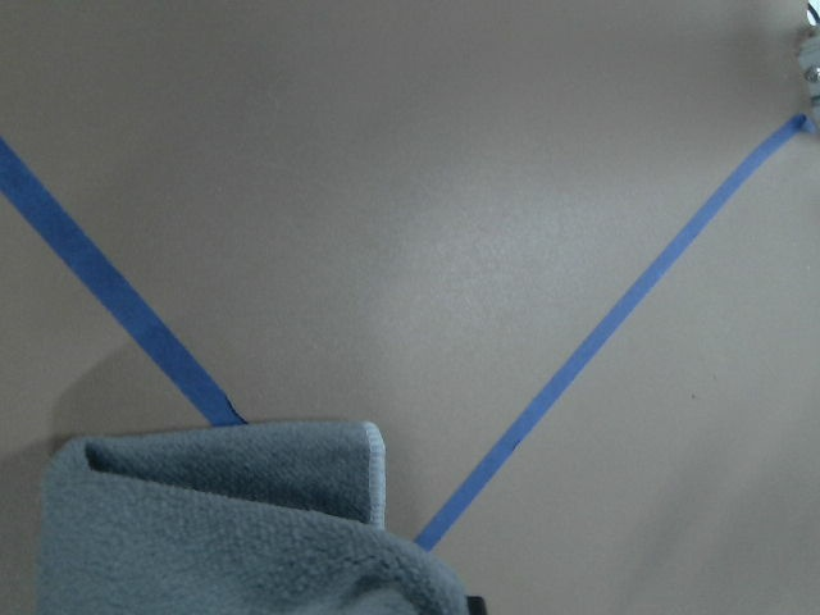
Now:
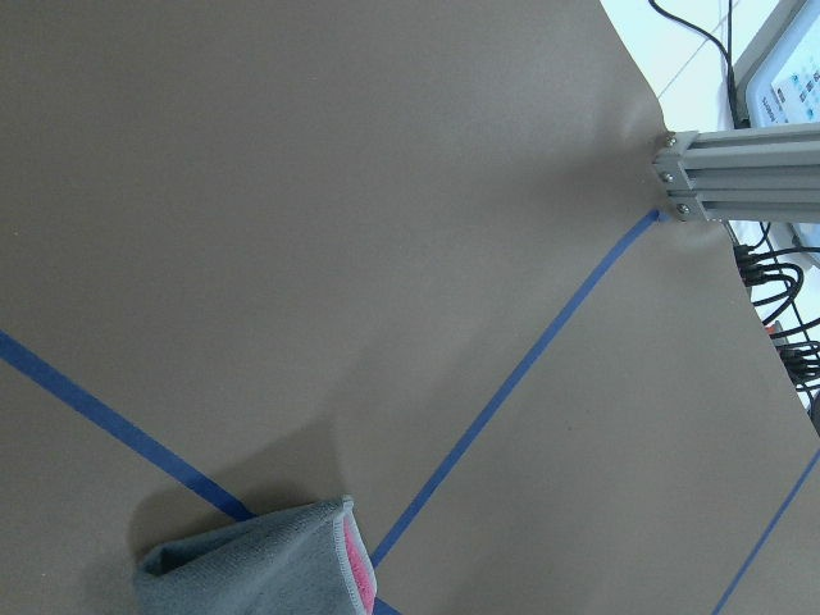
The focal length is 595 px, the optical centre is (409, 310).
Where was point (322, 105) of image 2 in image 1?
out of view
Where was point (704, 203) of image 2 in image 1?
out of view
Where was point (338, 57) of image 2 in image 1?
out of view
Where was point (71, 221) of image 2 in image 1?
out of view
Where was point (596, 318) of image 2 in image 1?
[729, 246]
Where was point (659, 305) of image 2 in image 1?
[798, 251]
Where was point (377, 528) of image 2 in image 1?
[430, 491]
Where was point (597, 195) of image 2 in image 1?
[734, 80]
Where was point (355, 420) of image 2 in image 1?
[413, 305]
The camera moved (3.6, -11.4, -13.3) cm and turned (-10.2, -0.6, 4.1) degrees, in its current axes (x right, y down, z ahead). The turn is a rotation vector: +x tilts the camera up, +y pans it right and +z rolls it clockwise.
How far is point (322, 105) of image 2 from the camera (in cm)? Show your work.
In image 1: out of view, so can't triangulate
Estimated depth ≈ 32.9 cm
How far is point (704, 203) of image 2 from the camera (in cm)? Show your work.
In image 1: out of view, so can't triangulate
Estimated depth ≈ 45.2 cm
